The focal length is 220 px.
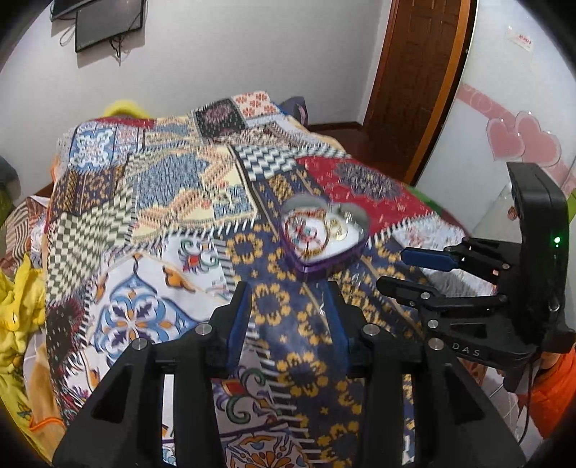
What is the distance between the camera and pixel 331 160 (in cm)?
37.1

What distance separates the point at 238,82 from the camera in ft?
3.860

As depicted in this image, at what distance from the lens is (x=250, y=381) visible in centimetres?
12.9

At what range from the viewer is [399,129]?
1.635 meters

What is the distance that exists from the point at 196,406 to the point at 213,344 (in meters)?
0.029

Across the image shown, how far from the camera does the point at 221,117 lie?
0.614 m

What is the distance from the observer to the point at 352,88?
1.681m

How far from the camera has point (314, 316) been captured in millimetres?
189

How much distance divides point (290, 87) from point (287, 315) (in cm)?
167.7

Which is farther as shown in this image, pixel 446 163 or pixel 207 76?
pixel 207 76

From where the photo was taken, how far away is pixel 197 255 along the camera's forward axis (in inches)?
8.78

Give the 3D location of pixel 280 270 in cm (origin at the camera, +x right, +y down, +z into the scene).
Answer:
(-0.8, 3.9, 22.3)

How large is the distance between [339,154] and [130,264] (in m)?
0.432

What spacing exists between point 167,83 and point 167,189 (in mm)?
1162

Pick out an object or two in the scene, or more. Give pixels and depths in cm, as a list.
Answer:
- purple heart-shaped tin [325, 264]: 19.8 cm
- wooden door [425, 72]: 115.3 cm
- patchwork bedspread [162, 201]: 26.8 cm

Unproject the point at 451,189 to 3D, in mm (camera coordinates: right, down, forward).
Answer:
(875, -232, 940)

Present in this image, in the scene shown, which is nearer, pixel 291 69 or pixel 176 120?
pixel 176 120

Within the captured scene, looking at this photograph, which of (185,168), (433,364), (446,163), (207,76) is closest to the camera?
(433,364)
